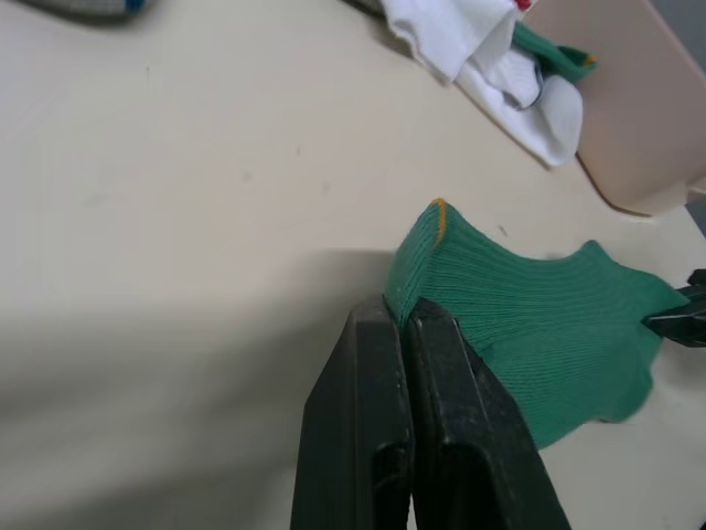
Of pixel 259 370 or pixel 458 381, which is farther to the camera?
pixel 259 370

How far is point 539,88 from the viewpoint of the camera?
31.6 centimetres

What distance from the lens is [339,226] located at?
157 millimetres

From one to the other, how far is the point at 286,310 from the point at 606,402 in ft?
0.48

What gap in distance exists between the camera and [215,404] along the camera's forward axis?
0.351 ft

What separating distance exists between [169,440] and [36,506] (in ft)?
0.08

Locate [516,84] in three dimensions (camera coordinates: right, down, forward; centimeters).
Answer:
(11.4, -12.4, 29.8)

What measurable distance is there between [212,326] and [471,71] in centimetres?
25.3

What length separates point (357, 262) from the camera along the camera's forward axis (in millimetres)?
152

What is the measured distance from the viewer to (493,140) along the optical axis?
28.4cm

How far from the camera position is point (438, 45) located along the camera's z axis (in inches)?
10.30

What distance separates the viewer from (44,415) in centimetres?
8.8

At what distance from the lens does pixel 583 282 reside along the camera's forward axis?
20.5 centimetres

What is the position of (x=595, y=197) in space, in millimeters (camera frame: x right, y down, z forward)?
(203, -56, 361)

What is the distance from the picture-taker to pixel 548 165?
32.5cm

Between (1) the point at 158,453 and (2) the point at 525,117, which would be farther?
(2) the point at 525,117

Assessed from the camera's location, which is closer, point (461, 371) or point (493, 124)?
point (461, 371)

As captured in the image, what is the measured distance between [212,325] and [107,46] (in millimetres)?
96

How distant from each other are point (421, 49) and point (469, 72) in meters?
0.04

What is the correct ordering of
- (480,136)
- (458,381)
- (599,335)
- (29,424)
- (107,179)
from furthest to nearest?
(480,136) > (599,335) > (107,179) > (29,424) > (458,381)

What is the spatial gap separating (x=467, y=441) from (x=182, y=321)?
0.264ft

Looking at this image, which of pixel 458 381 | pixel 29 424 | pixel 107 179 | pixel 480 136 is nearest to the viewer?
pixel 458 381

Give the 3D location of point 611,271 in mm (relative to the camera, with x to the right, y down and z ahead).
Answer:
(142, 4, 236)
